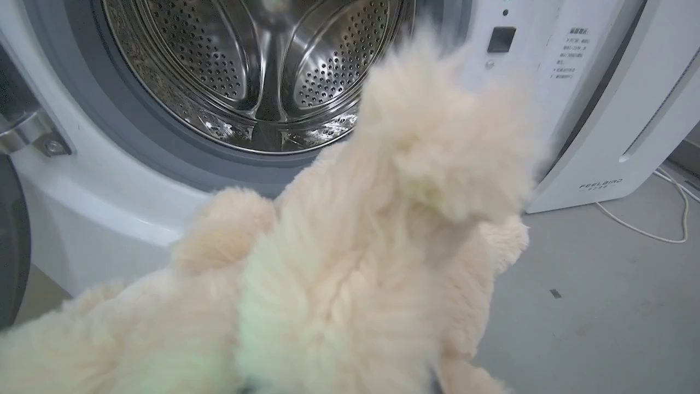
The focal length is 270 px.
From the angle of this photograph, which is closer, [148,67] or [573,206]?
[148,67]

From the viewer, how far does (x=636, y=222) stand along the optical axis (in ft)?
2.320

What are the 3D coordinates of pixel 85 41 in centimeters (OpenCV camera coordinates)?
(-20.4, -11.7, 19.7)

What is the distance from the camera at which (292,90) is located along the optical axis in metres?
0.396

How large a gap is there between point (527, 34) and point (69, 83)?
1.296 ft

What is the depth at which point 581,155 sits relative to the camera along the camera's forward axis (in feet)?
1.917

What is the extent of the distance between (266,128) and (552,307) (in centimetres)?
66.0

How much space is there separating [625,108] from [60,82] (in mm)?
851

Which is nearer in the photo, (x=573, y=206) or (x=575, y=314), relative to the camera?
(x=575, y=314)

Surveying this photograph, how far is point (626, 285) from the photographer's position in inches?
22.65

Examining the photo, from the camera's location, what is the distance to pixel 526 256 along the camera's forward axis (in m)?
0.636

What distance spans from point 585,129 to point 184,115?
745mm

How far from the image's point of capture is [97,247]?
28.5cm

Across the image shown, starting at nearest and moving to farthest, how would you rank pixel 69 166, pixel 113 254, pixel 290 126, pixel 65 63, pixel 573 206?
pixel 65 63 → pixel 69 166 → pixel 113 254 → pixel 290 126 → pixel 573 206

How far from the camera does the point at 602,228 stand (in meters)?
0.700

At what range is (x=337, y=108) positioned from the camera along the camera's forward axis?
41.4 centimetres

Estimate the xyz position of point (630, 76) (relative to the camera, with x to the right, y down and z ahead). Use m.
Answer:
(0.525, -0.213, 0.460)

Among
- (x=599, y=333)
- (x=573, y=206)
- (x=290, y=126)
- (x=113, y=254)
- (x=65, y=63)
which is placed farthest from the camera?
(x=573, y=206)

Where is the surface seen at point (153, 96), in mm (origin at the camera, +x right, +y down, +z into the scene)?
(-218, -107, 296)

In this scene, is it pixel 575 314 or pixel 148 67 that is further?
pixel 575 314

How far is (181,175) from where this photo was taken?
0.895 ft

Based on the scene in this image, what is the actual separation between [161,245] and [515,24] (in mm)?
431

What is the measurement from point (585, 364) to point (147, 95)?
2.607ft
